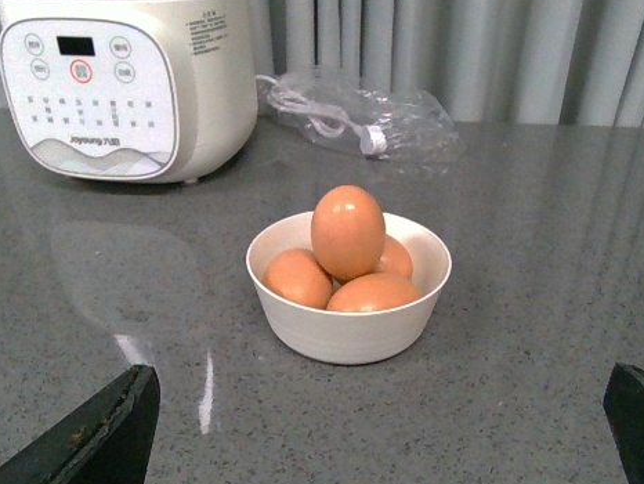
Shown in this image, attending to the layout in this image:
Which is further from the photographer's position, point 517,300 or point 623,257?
point 623,257

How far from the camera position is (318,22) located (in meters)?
0.68

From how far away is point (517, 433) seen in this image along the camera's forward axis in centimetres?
26.7

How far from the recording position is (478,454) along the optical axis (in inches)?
10.07

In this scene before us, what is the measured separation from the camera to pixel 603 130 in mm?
691

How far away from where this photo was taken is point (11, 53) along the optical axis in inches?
17.65

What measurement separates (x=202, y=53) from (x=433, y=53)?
14.11 inches

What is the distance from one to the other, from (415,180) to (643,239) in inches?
8.27

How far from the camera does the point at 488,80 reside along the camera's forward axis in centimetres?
71.8

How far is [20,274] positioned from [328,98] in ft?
1.29

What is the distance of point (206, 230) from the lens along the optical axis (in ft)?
1.48

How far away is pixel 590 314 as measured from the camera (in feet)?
1.16

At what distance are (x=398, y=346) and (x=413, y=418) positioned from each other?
4.2cm

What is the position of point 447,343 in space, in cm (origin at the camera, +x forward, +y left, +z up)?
(32.7, -7.5, -6.1)

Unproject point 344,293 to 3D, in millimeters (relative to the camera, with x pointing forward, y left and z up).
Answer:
(303, -13, -29)

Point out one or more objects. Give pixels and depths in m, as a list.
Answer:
- bowl (347,332): 0.286 m
- egg (347,233): 0.302 m

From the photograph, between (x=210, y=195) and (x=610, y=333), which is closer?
(x=610, y=333)
